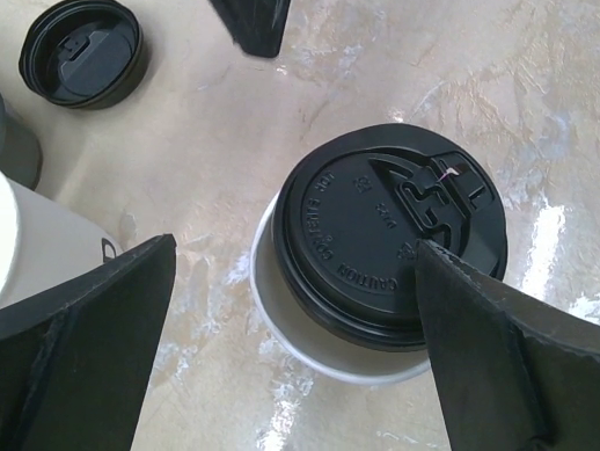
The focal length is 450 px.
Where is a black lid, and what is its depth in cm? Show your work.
Position in the image: (368, 195)
Opposite edges: (303, 305), (472, 159)
Apparent span = sqrt((472 - 303)^2 + (305 - 159)^2) = 223 px
True span: about 8.5 cm
Depth = focal length * true span / apparent span = 450 * 8.5 / 223 = 17.2 cm
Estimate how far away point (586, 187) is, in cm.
27.3
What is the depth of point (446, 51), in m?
0.316
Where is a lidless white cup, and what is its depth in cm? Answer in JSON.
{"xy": [335, 357], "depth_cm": 16.4}
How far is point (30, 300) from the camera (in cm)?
9.1
